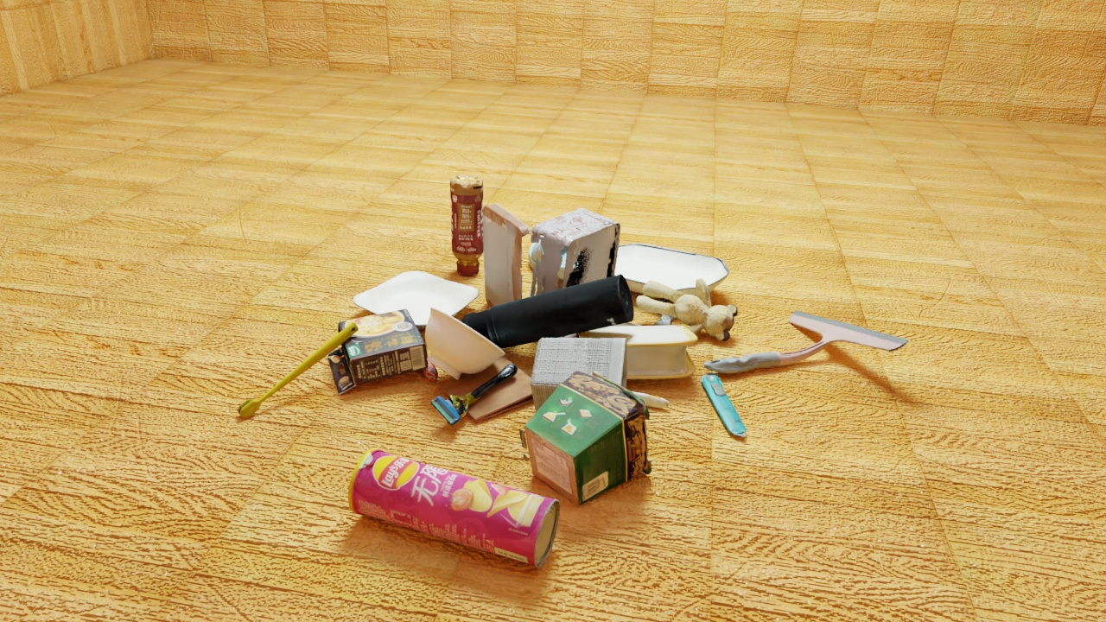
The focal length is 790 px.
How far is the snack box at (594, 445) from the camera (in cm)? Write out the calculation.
Endpoints: (581, 372), (581, 504)
Actual size ≈ 15.0 cm
Size in pixels = 504 − 372 = 132 px
Depth = focal length × actual size ÷ size in pixels = 790 × 15.0 ÷ 132 = 89.8 cm
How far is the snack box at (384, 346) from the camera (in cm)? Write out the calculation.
Endpoints: (329, 362), (421, 335)
Actual size ≈ 13.5 cm
Size in pixels = √((421 − 329)² + (362 − 335)²) = 96 px
Depth = focal length × actual size ÷ size in pixels = 790 × 13.5 ÷ 96 = 111.1 cm
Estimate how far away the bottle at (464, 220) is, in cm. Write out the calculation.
Endpoints: (465, 176), (469, 276)
Actual size ≈ 17.7 cm
Size in pixels = √((469 − 465)² + (276 − 176)²) = 100 px
Depth = focal length × actual size ÷ size in pixels = 790 × 17.7 ÷ 100 = 139.8 cm
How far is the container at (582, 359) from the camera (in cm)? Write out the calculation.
Endpoints: (531, 372), (625, 372)
Actual size ≈ 12.1 cm
Size in pixels = 625 − 531 = 94 px
Depth = focal length × actual size ÷ size in pixels = 790 × 12.1 ÷ 94 = 101.7 cm
